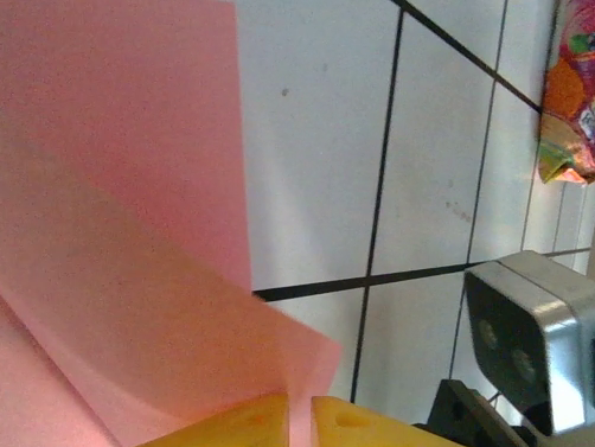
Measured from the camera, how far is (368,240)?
17.2 centimetres

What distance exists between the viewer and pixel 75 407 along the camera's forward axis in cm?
9.4

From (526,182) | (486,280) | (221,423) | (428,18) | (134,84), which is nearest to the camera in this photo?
(221,423)

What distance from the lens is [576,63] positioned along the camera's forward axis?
0.297 meters

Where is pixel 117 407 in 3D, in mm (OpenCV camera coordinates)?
(-39, 40, 100)

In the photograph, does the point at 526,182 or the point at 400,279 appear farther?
the point at 526,182

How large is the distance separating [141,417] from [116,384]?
1.1 centimetres

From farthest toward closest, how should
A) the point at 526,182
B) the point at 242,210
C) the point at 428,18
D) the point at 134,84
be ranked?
the point at 526,182, the point at 428,18, the point at 242,210, the point at 134,84

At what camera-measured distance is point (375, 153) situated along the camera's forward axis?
0.168 meters

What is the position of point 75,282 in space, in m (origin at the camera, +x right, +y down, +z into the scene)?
(-0.043, 0.011, 0.088)

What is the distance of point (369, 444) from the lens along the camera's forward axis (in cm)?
6.9

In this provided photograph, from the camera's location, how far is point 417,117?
18.8 cm

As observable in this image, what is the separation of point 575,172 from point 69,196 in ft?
1.085

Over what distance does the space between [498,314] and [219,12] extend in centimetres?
11.4

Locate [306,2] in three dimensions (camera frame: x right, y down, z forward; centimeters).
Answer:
(0.2, -6.1, 13.2)

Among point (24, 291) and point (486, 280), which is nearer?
point (24, 291)

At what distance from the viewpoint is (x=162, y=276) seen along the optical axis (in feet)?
0.327

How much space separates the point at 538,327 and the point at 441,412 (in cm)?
7.8

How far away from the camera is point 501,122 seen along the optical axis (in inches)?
10.31

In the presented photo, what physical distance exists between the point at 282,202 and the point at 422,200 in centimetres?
8.8

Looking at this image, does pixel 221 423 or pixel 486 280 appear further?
pixel 486 280

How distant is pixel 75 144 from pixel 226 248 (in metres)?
0.045

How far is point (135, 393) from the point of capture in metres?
0.101
